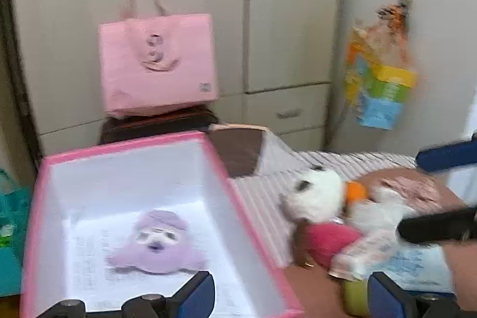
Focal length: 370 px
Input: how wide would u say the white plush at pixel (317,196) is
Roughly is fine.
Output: 71 millimeters.
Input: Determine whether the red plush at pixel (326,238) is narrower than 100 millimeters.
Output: Yes.
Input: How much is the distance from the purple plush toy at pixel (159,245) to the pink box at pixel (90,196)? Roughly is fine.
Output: 130 millimeters.
